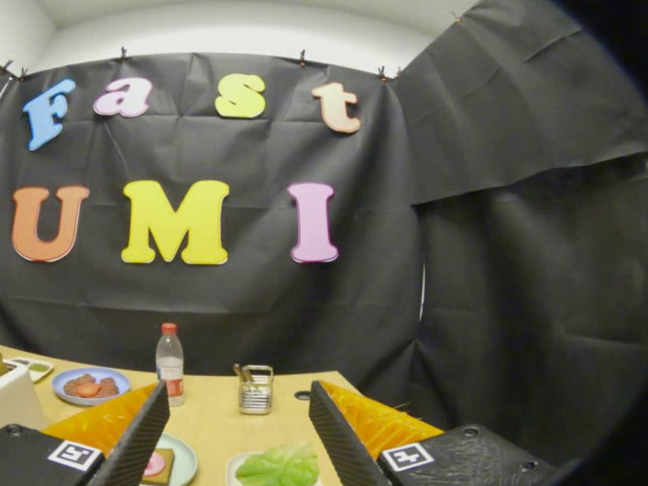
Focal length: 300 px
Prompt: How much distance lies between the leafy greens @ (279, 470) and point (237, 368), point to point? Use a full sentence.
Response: The Euclidean distance from the leafy greens @ (279, 470) to point (237, 368) measures 0.259 m.

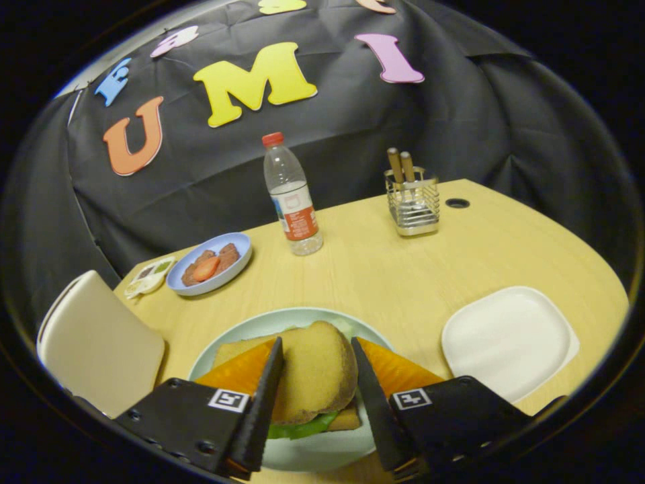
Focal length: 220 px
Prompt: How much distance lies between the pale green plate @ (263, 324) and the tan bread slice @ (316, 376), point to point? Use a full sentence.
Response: The Euclidean distance from the pale green plate @ (263, 324) to the tan bread slice @ (316, 376) measures 0.126 m.

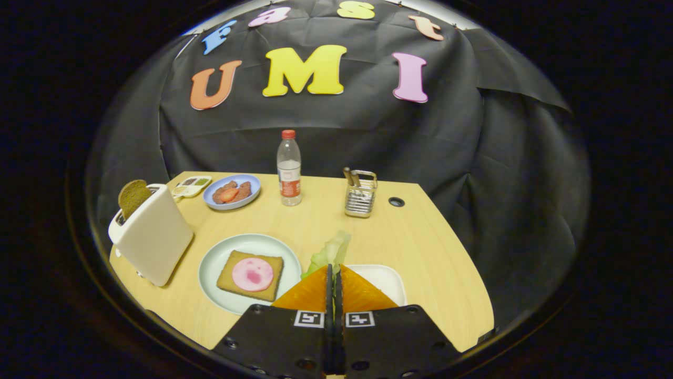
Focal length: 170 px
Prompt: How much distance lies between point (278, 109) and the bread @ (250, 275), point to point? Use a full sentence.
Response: The Euclidean distance from point (278, 109) to the bread @ (250, 275) measures 0.723 m.

